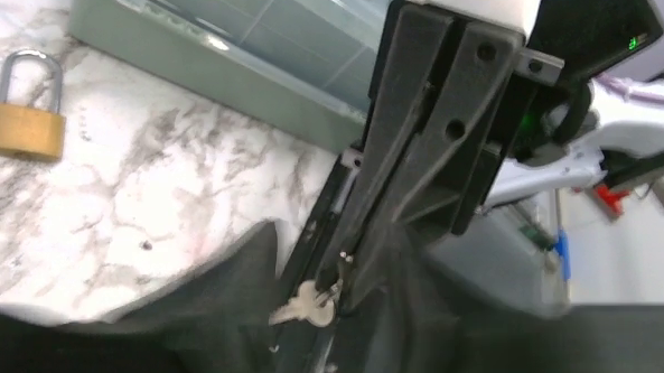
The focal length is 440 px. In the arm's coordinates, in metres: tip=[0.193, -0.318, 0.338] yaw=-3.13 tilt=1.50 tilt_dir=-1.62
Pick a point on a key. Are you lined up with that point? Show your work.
Key: pixel (314, 306)
Going straight down, the gripper lands at: (86, 372)
Offset right in the image ≈ 0.019 m
Offset up in the image ≈ -0.013 m, ignoring height (the point only appears above the landing spot because of the viewpoint)
Image right, in the arm's axes = (cos(yaw), sin(yaw)) = (cos(-3.13), sin(-3.13)) = (-1.000, -0.012)
Image up, in the arm's axes = (-sin(yaw), cos(yaw)) = (0.012, -1.000)
Move = offset right * image right + offset up * image up = 0.019 * (-1.000, -0.012) + (-0.013) * (0.012, -1.000) = (-0.019, 0.013) m
Target = tip + move = (0.193, -0.318) + (-0.019, 0.013) = (0.174, -0.305) m
Distance to move = sqrt((-0.019)^2 + 0.013^2) = 0.023 m
Lined up (within 0.02 m)? 0.023 >= 0.02, so no
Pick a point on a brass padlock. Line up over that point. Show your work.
Brass padlock: pixel (22, 131)
Going straight down, the gripper lands at: (86, 372)
Offset right in the image ≈ -0.114 m
Offset up in the image ≈ 0.177 m
Image right, in the arm's axes = (cos(yaw), sin(yaw)) = (cos(-3.13), sin(-3.13)) = (-1.000, -0.012)
Image up, in the arm's axes = (-sin(yaw), cos(yaw)) = (0.012, -1.000)
Move = offset right * image right + offset up * image up = -0.114 * (-1.000, -0.012) + 0.177 * (0.012, -1.000) = (0.116, -0.176) m
Target = tip + move = (0.193, -0.318) + (0.116, -0.176) = (0.309, -0.494) m
Distance to move = sqrt(0.116^2 + (-0.176)^2) = 0.211 m
Lined up already (within 0.02 m)? 0.211 >= 0.02, so no
